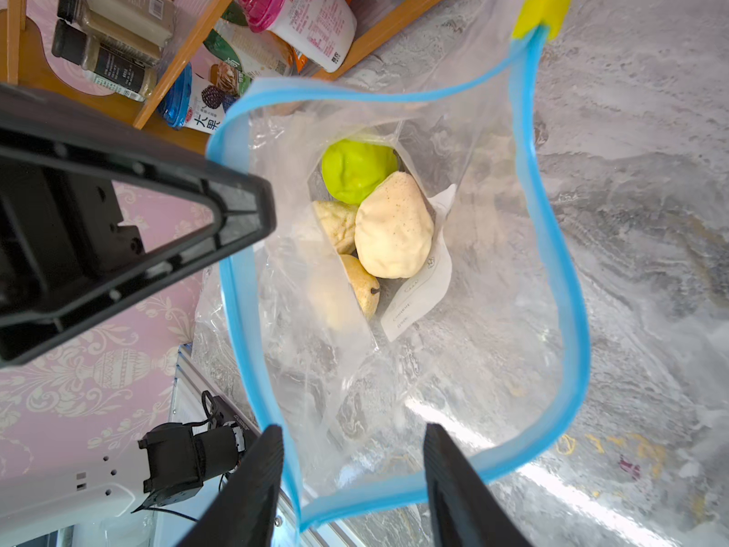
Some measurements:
The pears located at (393, 227) have a depth from the camera of 25.6 centimetres.
The camera depth at the green fruit located at (355, 170) is 28.5 centimetres.
The pears located at (393, 227) and the green fruit located at (355, 170) are 7.0 centimetres apart.
Depth comparison of the spot at (130, 268) and the zip-top bag located at (480, 332): the farther is the zip-top bag located at (480, 332).
The zip-top bag located at (480, 332) and the spot at (130, 268) sit about 25.3 centimetres from each other.
The range from the camera to the spot at (506, 501) is 25.0 centimetres.
The camera's distance to the spot at (459, 24) comes out to 29.8 centimetres.
From the spot at (24, 91) to the spot at (257, 481) it is 11.7 centimetres.
